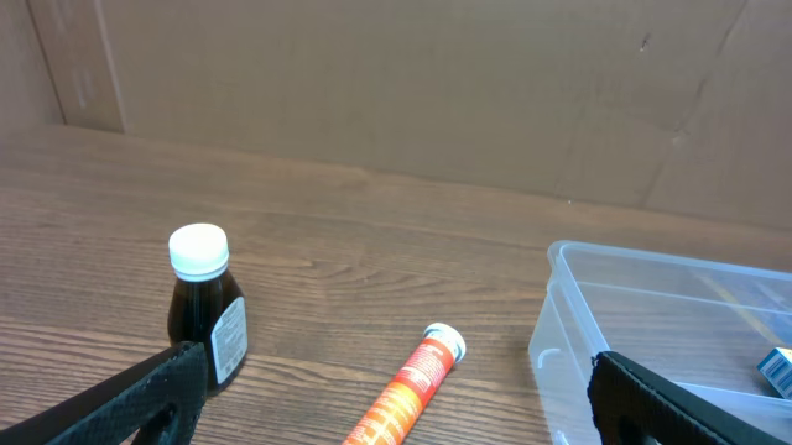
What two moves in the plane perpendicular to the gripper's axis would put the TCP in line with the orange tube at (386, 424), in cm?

Left by 0.6 cm / down by 13.1 cm

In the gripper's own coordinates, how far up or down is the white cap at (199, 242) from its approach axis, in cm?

Down by 3.2 cm

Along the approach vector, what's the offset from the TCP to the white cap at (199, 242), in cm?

Approx. 11.8 cm

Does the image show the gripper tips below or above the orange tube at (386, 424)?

Above

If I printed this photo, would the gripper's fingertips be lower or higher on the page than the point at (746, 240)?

Lower

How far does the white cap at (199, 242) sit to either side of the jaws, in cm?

Left by 10.6 cm

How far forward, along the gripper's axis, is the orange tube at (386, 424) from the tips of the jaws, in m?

Approx. 0.083 m

